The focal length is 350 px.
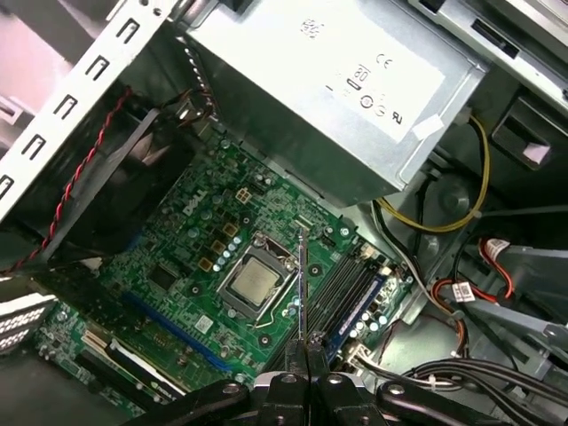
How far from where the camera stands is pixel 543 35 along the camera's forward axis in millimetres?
167

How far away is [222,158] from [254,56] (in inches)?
5.80

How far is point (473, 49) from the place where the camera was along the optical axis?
17.5 centimetres

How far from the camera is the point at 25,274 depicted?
0.223 meters

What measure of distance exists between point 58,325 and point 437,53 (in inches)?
13.61

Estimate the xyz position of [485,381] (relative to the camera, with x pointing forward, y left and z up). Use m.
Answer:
(0.244, -0.142, -0.116)

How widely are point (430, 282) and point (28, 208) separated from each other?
30.4 cm

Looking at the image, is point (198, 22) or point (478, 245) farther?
point (478, 245)

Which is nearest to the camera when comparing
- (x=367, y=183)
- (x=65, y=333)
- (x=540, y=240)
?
(x=367, y=183)

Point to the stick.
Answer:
[302, 284]

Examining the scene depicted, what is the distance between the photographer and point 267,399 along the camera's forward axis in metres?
0.098

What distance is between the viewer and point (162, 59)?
0.673 ft

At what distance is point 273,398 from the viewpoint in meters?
0.098

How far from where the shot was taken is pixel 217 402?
98mm

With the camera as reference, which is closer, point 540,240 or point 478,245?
point 540,240

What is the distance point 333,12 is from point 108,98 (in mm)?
118

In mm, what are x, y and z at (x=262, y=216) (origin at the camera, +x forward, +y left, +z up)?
(311, 19, 1)

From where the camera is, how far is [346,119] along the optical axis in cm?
17.4
